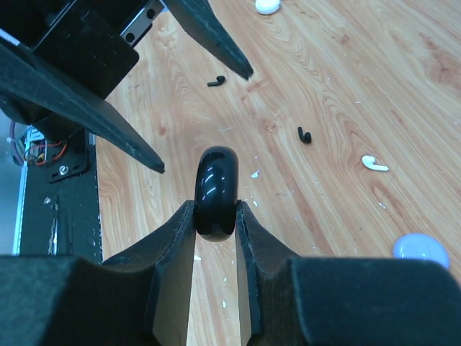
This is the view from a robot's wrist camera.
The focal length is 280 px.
longest extent of the glossy black round charging case seen at (x=215, y=189): 4 centimeters
the glossy black round charging case seen at (x=215, y=189) real width: 2 centimeters
distance camera to the white earbud seen at (x=370, y=162): 36 centimeters
lens-to-glossy black round charging case seen at (x=215, y=189) distance: 13 centimeters
